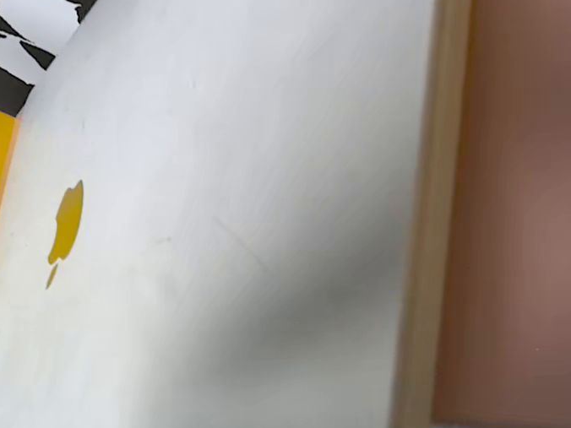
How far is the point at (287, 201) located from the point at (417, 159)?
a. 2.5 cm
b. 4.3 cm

a

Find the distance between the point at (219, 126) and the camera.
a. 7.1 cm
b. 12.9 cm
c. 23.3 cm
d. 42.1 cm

b

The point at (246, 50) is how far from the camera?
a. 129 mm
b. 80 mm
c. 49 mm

a

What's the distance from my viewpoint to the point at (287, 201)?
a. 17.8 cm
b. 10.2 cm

b

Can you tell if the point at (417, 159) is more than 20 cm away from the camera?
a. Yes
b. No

b

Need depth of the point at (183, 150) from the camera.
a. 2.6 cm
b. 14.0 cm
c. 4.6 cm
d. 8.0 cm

b

